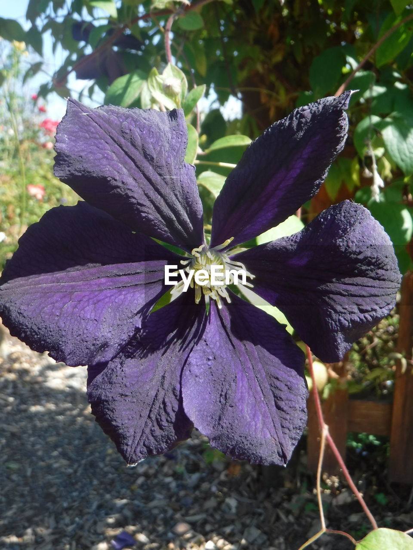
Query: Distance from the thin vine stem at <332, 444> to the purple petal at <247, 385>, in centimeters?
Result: 9 cm
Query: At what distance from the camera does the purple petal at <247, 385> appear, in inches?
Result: 9 in
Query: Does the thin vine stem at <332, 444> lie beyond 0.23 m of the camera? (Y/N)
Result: Y
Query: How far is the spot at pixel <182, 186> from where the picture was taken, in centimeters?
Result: 23 cm
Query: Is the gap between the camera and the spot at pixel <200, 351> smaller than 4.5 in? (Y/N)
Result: N
